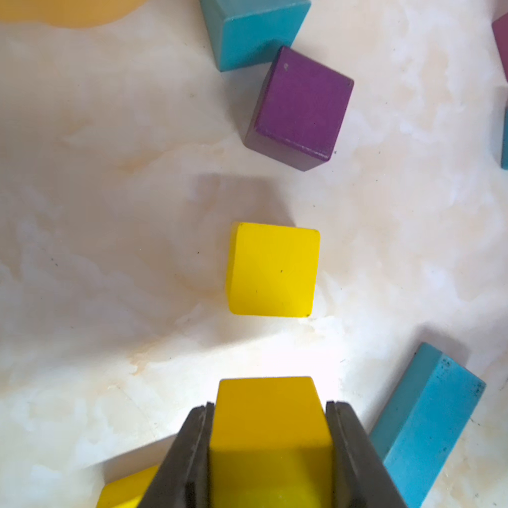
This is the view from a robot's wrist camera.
Listing them right to left as the camera sees them, which should I name first, the short yellow block at (123, 492) or the yellow building block at (273, 255)? The yellow building block.
If a loop walks image rows from top to bottom, which of the short yellow block at (123, 492) or the yellow building block at (273, 255) does it hit last? The short yellow block.
Suppose something hits the short yellow block at (123, 492) on the side opposite the yellow building block at (273, 255). Does the short yellow block at (123, 492) move left or right in the image? Right.
